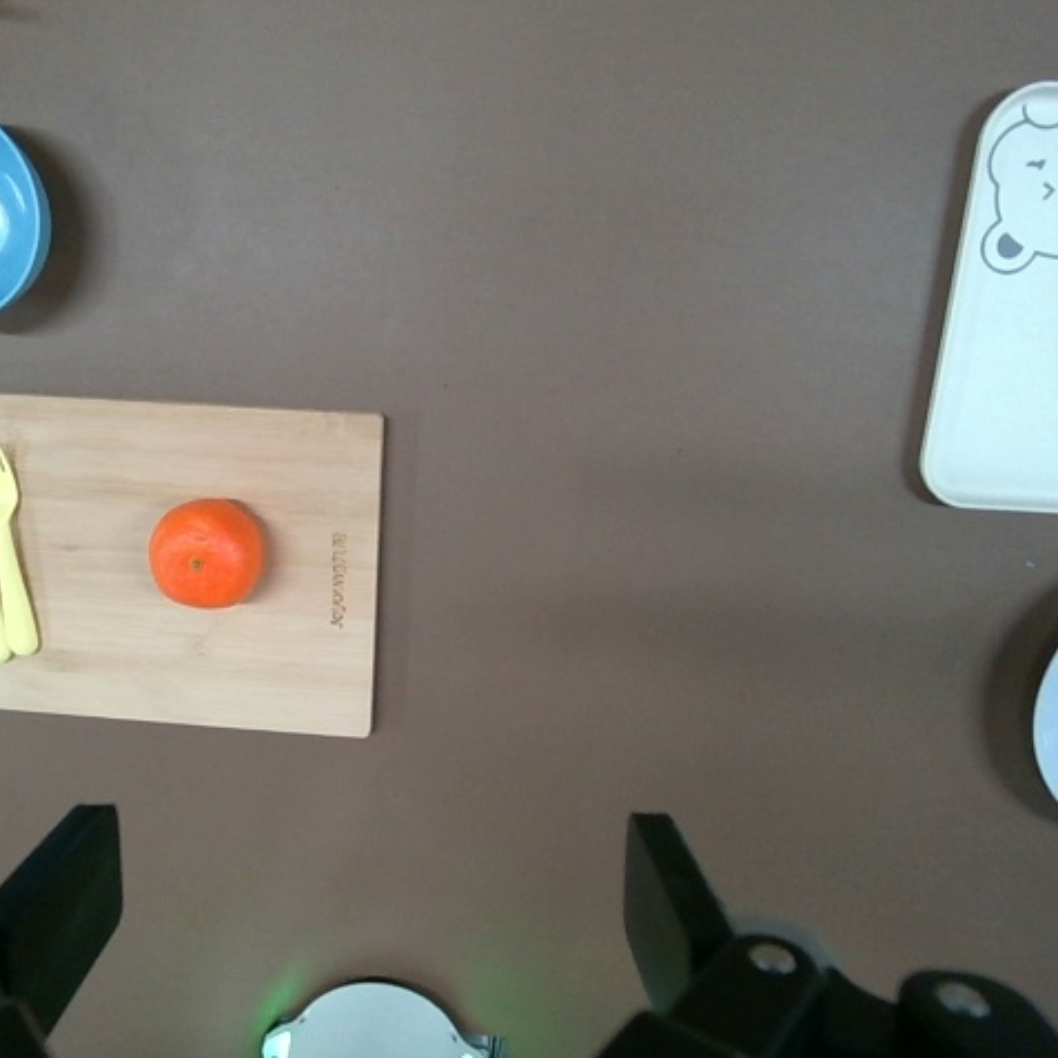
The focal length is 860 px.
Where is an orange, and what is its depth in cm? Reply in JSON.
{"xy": [207, 542], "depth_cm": 55.4}
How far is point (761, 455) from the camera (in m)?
0.590
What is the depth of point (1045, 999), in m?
0.673
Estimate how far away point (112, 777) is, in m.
0.670
